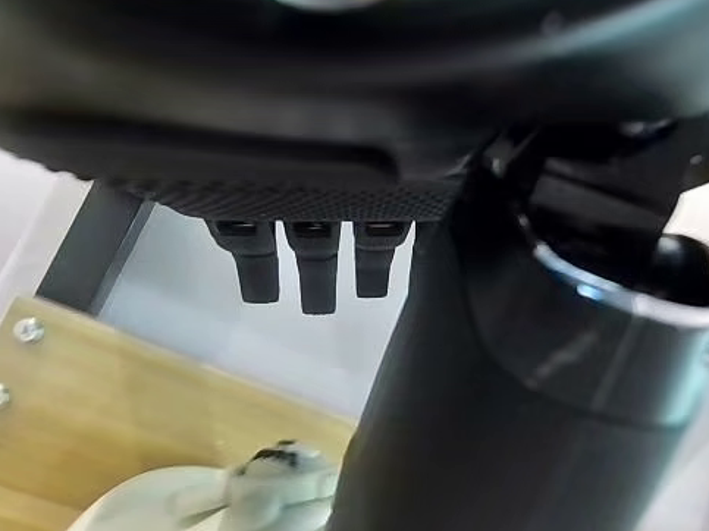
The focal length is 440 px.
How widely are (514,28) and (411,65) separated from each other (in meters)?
0.011

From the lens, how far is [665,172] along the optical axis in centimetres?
5.4

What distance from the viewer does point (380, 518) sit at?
0.260ft

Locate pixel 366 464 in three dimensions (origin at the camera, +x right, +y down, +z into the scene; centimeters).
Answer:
(0.2, 3.7, 8.3)

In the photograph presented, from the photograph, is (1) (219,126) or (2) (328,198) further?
(2) (328,198)

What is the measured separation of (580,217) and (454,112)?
22 mm

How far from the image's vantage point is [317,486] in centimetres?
14.6

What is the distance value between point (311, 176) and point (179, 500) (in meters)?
0.144

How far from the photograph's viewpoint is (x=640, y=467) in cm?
6.0

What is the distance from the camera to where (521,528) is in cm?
6.6

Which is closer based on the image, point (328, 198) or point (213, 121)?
point (213, 121)

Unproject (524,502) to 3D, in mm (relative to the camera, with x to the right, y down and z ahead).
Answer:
(25, 34, 64)

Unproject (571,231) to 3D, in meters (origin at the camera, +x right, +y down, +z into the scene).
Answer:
(0.029, -0.005, 0.059)

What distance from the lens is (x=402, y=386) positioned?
73mm

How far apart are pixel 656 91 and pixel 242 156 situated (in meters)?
0.052

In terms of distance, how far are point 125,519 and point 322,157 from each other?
0.158 m

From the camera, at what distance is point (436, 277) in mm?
65

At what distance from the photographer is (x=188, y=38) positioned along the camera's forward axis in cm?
5.0

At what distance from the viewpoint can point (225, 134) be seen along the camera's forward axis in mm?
59
